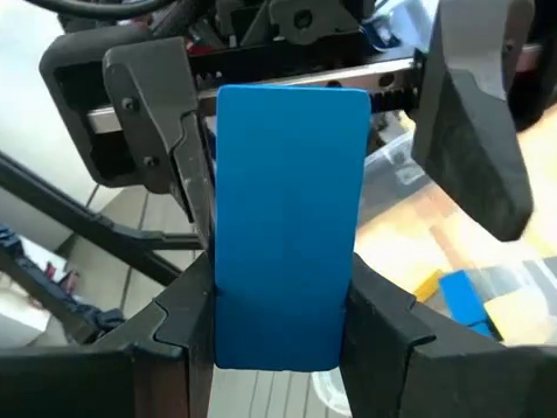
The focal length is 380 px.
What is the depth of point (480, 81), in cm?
10.2
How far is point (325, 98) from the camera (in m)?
0.073
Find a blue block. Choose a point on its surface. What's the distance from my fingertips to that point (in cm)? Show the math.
Where the fingertips would meet: pixel (278, 273), depth: about 10.9 cm
Blue block: pixel (287, 225), depth: about 8.1 cm
Ahead = object depth - fingertip depth = 8.1 - 10.9 = -2.8 cm
Right of the fingertips: about -0.1 cm
Down from the fingertips: about -1.5 cm
Distance = sqrt(ahead^2 + right^2 + down^2) = sqrt((-2.8)^2 + (-0.1)^2 + (-1.5)^2) = 3.2 cm
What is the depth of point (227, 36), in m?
0.141
